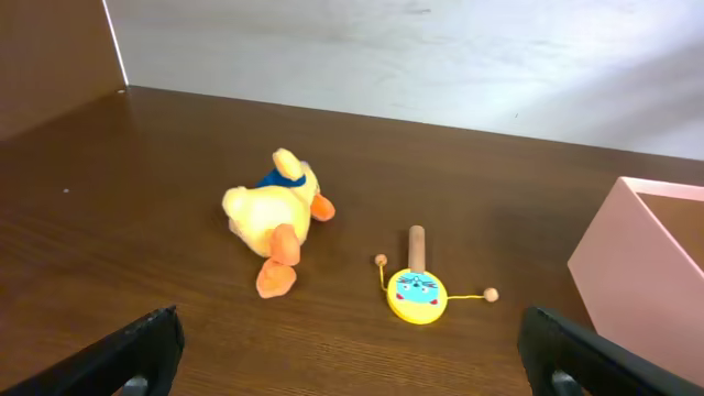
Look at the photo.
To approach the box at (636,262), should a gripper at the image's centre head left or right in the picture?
right
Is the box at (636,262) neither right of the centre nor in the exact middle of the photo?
no
